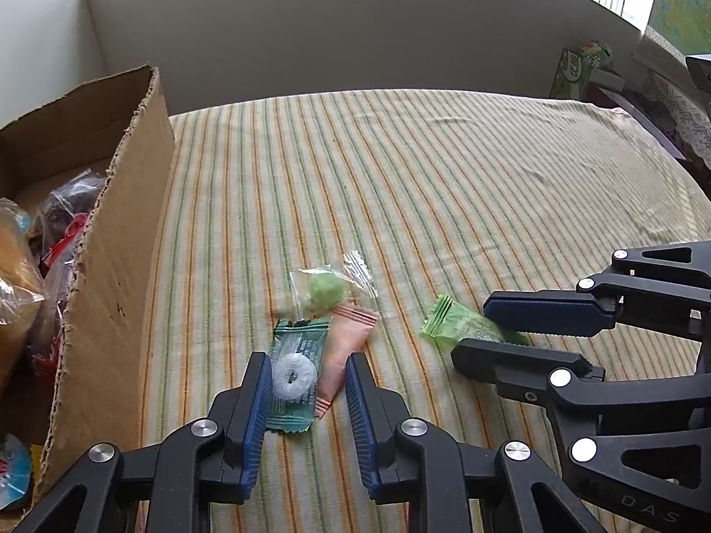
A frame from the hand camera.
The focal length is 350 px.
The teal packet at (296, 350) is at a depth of 12.9 cm.
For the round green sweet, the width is 1.5 cm.
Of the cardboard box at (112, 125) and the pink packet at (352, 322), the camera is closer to the pink packet.
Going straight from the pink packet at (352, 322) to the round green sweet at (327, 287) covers 1.8 cm.
